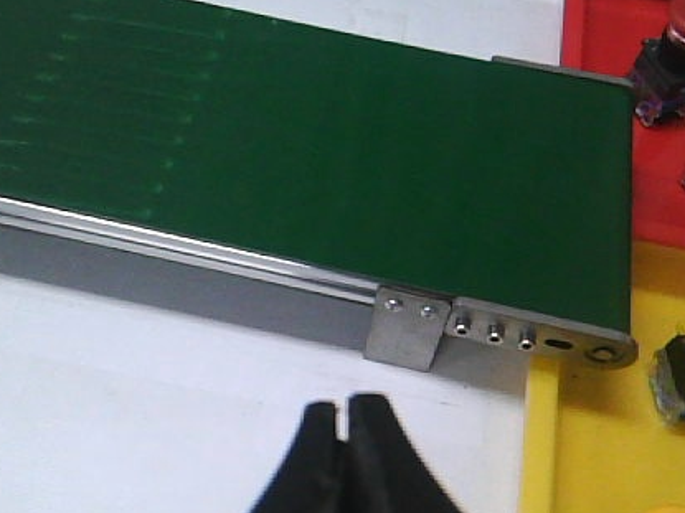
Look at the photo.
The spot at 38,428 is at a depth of 0.377 m.
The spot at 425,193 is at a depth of 0.380 m.
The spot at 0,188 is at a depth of 0.362 m.
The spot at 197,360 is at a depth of 0.402 m.
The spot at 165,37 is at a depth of 0.421 m.
